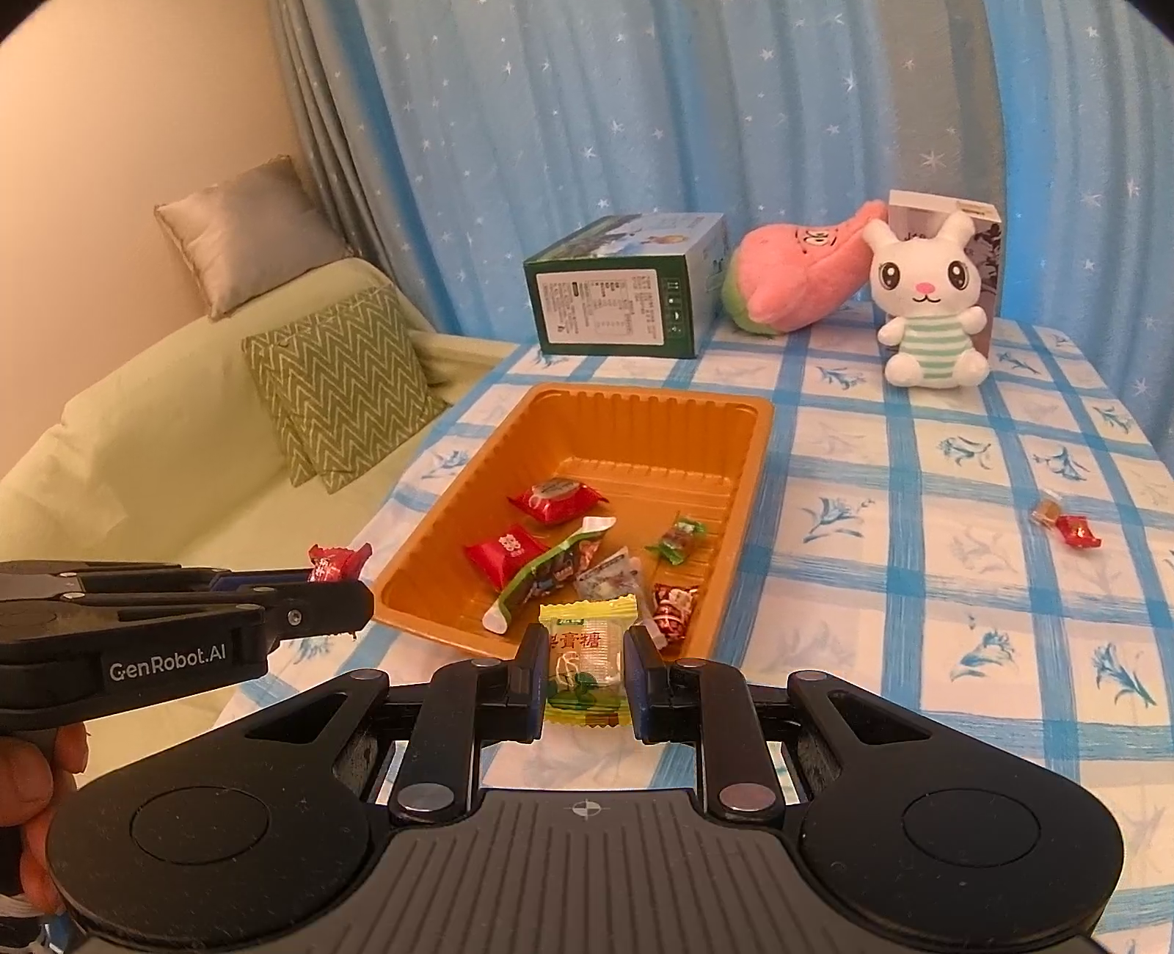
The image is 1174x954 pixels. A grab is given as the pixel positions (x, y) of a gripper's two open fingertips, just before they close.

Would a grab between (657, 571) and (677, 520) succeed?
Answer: Yes

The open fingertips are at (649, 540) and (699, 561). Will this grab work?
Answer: Yes

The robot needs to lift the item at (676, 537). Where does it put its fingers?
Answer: [[656, 575], [707, 522]]

